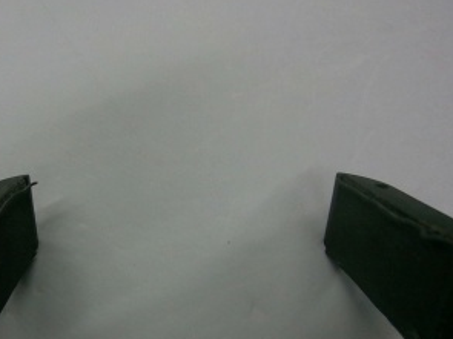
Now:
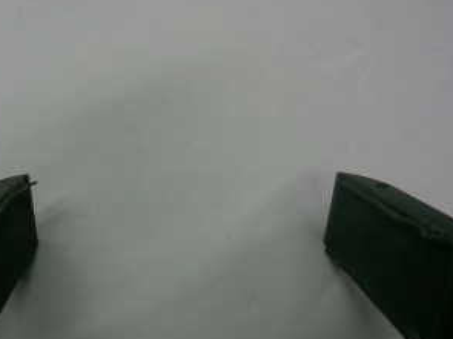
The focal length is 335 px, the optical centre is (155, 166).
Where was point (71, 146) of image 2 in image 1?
[72, 148]
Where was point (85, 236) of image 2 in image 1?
[86, 240]
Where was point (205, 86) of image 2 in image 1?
[208, 88]
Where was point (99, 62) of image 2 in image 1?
[101, 62]
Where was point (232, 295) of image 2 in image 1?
[233, 300]
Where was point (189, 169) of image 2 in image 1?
[191, 172]
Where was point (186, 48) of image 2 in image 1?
[189, 49]
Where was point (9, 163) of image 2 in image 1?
[11, 164]
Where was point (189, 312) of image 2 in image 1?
[190, 317]
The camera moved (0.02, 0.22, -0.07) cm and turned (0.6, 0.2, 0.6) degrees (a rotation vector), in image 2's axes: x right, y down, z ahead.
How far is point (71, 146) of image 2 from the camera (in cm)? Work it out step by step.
Match in image 1: (72, 148)
Lens distortion: small
With the camera's turn undone = (72, 148) rotated by (-0.6, -0.2, -0.6) degrees = (71, 152)
Shift in y = 152 − 146 = 6 px, too small to triangulate
Estimated depth ≈ 11.4 cm
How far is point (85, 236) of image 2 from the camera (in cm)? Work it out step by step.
Match in image 1: (86, 240)
Lens distortion: small
With the camera's turn undone = (86, 240) rotated by (-0.6, -0.2, -0.6) degrees = (85, 244)
Shift in y = 244 − 236 = 8 px, too small to triangulate
Estimated depth ≈ 10.0 cm
